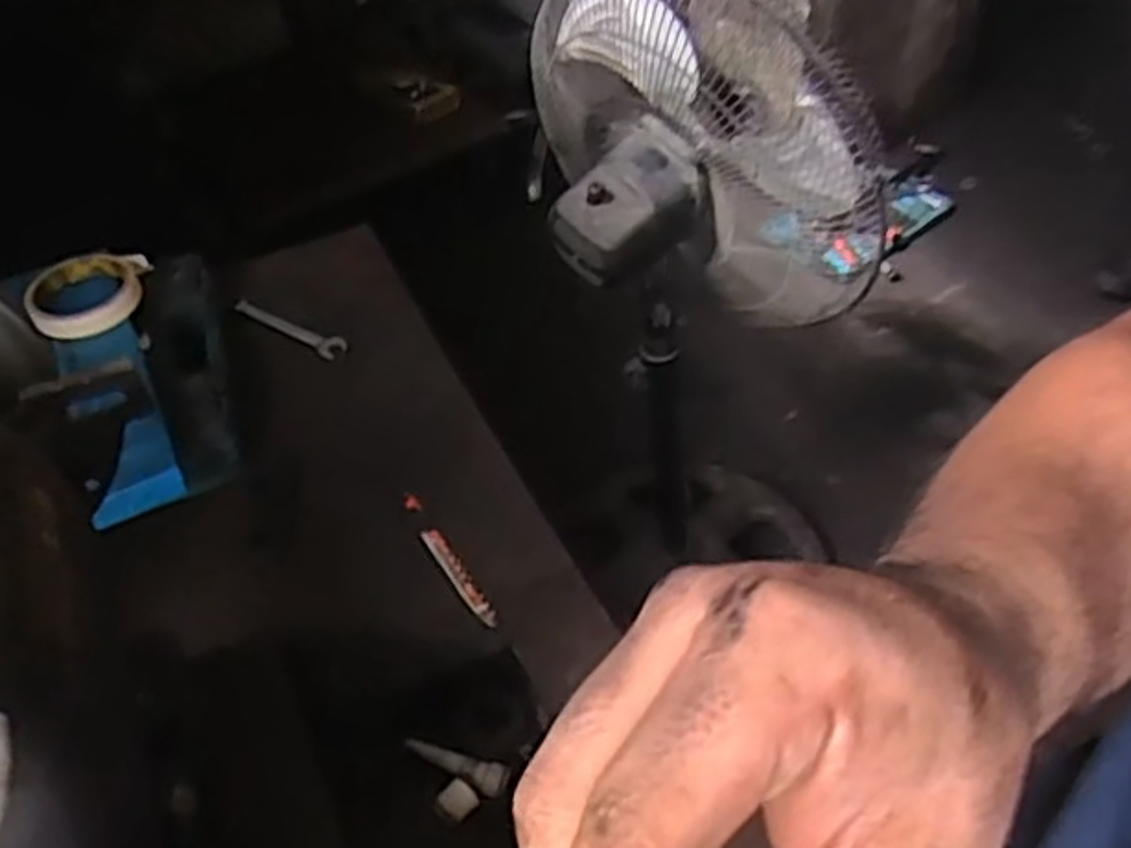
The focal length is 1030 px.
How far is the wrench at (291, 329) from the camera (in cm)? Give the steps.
Edge pixels: (233, 306), (347, 350)
True span across the line of sight ≈ 11.6 cm
Span in the image = √((347 − 233)² + (350 − 306)²) = 122 px
Depth = focal length × true span ÷ span in the image = 1030 × 11.6 ÷ 122 = 97.9 cm
